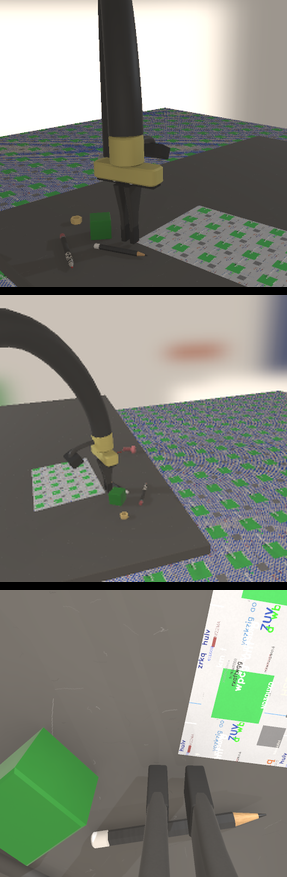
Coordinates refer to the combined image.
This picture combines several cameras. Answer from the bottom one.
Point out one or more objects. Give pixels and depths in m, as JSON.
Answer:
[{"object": "cube", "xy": [33, 799], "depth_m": 0.122}, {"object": "pencil", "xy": [173, 829], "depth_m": 0.168}]

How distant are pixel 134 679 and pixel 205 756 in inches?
2.11

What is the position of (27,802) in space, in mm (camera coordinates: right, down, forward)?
(-46, 27, 123)

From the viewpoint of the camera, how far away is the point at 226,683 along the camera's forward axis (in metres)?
0.14

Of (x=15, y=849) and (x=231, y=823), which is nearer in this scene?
(x=15, y=849)

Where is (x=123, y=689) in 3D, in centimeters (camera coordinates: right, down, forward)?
(-0.9, -2.0, 14.1)

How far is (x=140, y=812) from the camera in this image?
0.17 m

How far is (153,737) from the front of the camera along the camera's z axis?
152mm

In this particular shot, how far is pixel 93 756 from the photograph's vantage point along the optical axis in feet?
0.52

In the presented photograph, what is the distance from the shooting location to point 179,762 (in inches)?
6.22

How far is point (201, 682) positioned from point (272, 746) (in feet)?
0.17

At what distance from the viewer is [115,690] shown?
14.1 cm

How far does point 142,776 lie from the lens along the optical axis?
0.532 ft

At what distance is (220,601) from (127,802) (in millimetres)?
111

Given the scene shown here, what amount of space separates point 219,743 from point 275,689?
0.119ft

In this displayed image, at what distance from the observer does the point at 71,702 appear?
144 mm

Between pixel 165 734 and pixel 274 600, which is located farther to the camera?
pixel 165 734

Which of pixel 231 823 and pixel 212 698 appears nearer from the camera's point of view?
pixel 212 698
